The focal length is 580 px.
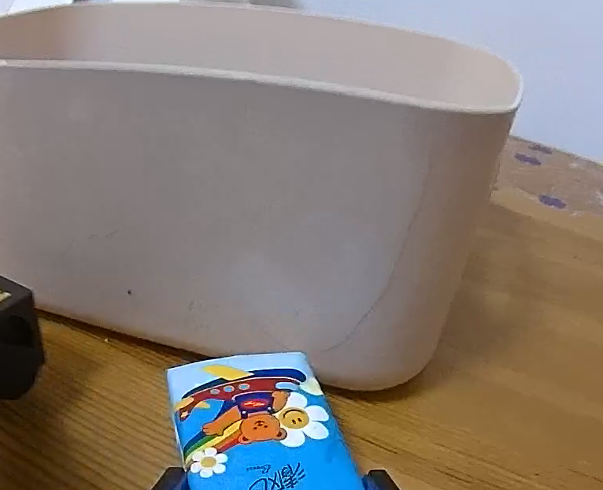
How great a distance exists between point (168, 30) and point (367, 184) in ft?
0.836

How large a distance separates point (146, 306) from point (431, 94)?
21.0 cm

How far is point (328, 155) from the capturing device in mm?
167

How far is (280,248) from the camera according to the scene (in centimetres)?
18.8

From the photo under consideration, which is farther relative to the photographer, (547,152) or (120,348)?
(547,152)

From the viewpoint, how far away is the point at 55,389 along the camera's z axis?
0.695 feet

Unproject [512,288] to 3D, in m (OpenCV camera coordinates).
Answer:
(0.119, 0.022, 0.318)

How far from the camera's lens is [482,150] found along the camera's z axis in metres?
0.169

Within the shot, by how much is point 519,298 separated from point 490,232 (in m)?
0.081

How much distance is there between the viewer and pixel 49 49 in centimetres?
36.1

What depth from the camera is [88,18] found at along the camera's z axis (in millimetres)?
370

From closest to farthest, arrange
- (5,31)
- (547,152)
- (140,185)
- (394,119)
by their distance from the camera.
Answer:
(394,119)
(140,185)
(5,31)
(547,152)

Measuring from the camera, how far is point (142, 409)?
20.8 cm

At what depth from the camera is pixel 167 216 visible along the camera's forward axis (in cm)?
19.2

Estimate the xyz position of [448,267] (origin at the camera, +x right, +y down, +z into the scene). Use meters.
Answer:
(0.049, 0.007, 0.194)

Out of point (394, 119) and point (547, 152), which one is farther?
point (547, 152)

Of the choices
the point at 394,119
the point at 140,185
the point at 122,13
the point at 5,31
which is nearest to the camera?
the point at 394,119

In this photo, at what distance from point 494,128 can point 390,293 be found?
63 millimetres

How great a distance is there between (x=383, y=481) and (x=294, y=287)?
3.37 inches

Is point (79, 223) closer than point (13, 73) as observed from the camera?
No

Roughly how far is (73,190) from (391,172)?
108 mm

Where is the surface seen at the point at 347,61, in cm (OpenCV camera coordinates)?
(2.8, -11.1, 34.2)

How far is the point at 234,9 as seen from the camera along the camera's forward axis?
1.148 ft
